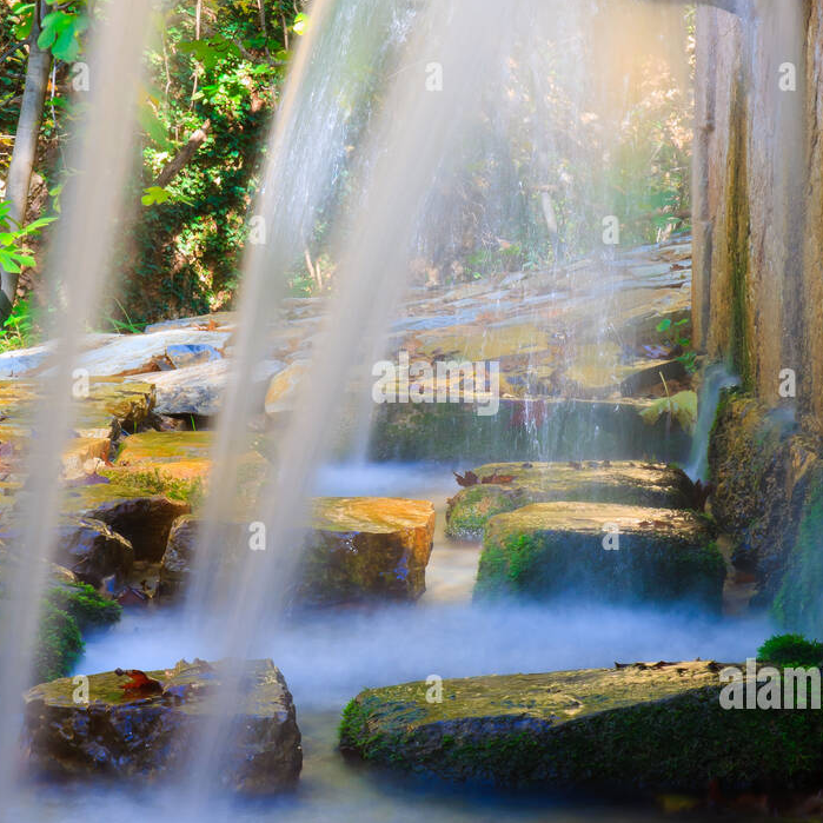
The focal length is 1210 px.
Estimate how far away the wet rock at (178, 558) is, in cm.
467.2
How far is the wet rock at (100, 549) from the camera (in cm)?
472.7
